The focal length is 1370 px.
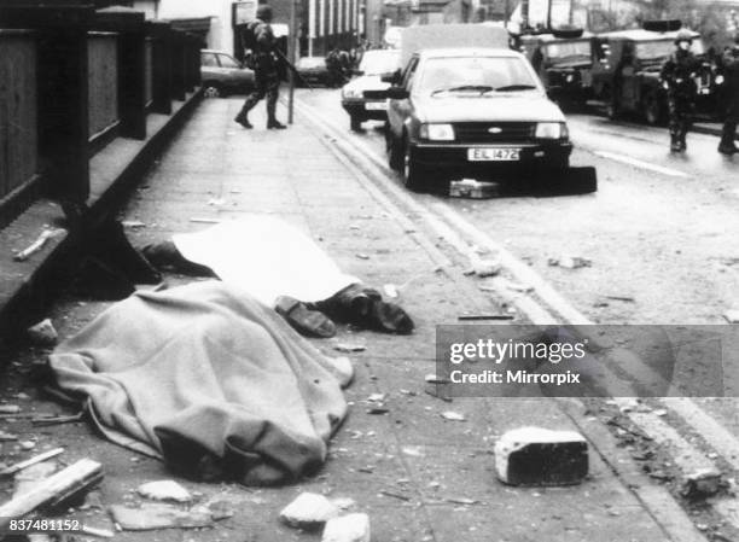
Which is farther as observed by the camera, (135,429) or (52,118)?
(52,118)

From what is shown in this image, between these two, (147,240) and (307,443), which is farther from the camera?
(147,240)

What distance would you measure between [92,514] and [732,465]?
8.17 ft

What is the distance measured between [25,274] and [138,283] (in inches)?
49.2

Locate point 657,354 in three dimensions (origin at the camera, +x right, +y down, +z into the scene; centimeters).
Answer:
(154, 45, 734)

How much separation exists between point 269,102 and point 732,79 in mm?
7911

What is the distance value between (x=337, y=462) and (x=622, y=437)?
1.28 metres

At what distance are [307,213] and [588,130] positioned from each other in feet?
52.3

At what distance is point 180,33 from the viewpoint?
29.1 m

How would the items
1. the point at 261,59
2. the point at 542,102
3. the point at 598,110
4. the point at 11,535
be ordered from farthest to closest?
the point at 598,110 → the point at 261,59 → the point at 542,102 → the point at 11,535

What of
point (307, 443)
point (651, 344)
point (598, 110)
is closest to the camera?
point (307, 443)

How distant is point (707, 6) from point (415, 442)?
44024mm

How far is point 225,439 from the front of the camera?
489cm

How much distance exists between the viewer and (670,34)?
104 ft

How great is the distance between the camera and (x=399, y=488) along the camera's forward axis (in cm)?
499

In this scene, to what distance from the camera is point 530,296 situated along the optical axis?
8898 millimetres

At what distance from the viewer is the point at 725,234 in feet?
39.9

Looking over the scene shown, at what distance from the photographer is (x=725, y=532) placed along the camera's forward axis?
15.2ft

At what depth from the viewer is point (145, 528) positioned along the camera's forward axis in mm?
4449

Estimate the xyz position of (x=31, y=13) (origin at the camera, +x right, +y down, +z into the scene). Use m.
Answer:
(-2.28, -1.74, 9.28)

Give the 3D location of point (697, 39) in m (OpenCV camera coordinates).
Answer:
(7.65, -5.41, 32.09)

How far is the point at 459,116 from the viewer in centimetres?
1516
